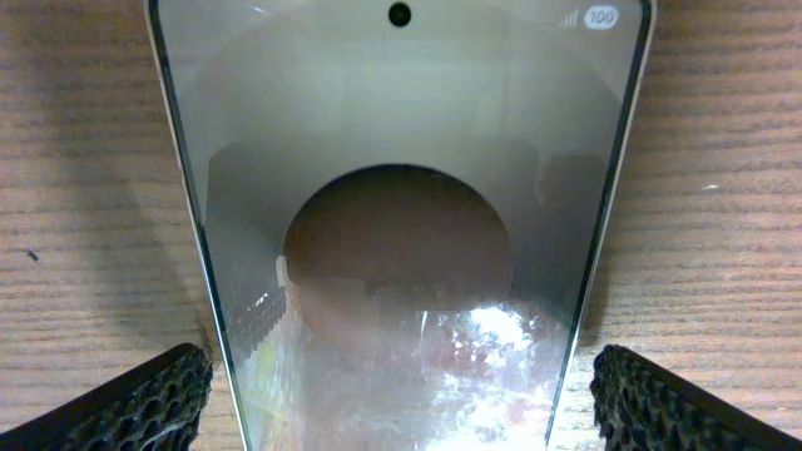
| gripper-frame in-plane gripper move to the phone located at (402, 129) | 0.1 cm to the right, 5.5 cm up |
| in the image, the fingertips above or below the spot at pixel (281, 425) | above |
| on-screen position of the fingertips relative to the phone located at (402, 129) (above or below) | below |
